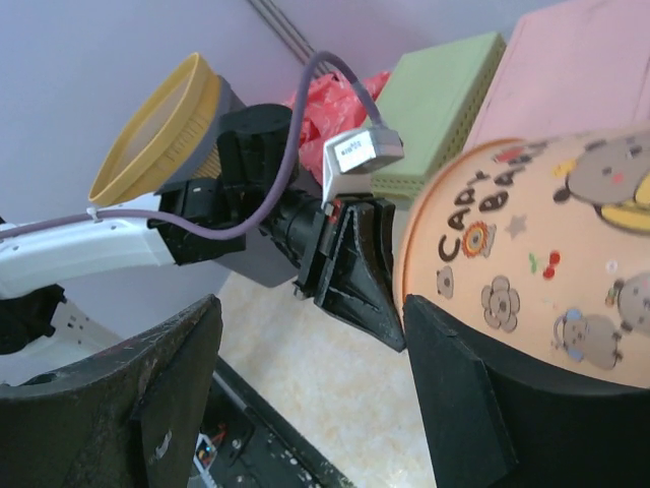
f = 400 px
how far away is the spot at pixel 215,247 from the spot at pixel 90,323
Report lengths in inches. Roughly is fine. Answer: About 10 in
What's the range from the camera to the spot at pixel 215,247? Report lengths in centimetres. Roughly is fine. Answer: About 38 cm
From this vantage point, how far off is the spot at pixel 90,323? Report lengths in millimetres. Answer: About 500 mm
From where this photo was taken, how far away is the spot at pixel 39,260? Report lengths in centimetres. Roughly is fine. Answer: About 37 cm
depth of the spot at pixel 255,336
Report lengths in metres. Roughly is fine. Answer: About 0.74 m
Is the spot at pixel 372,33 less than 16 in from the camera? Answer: No
